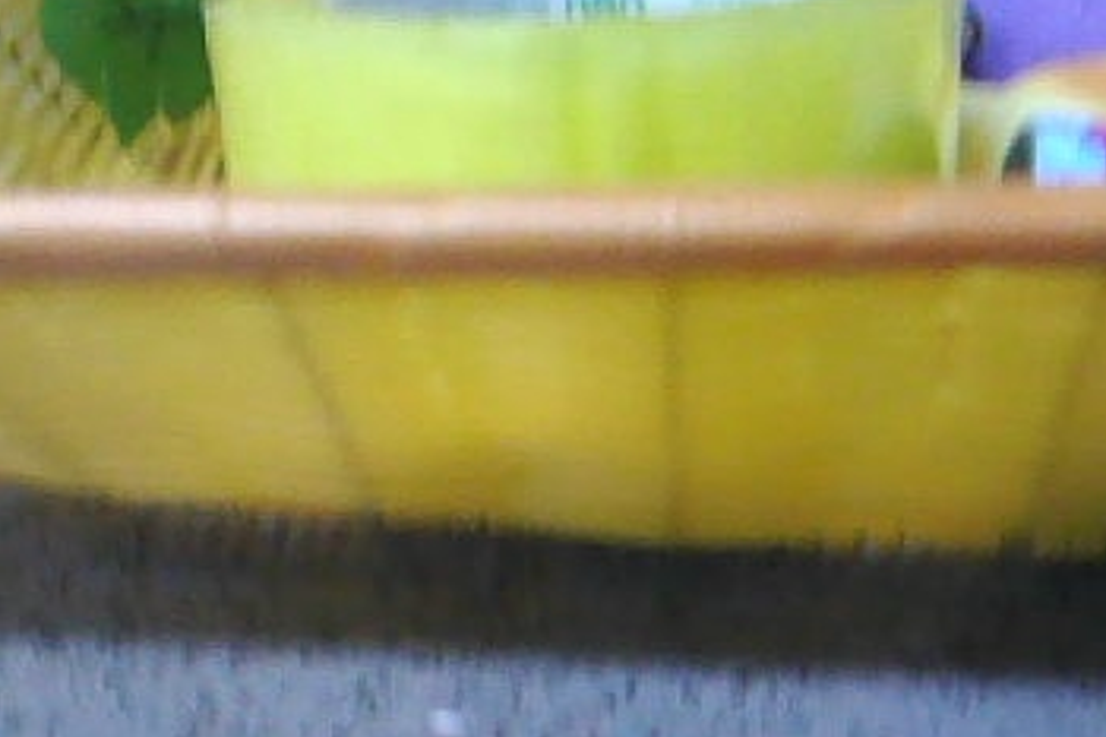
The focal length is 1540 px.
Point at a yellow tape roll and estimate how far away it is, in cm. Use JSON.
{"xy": [766, 58], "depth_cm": 19.4}
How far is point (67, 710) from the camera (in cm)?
20.6
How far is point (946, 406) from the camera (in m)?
0.178
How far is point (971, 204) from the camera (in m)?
0.150
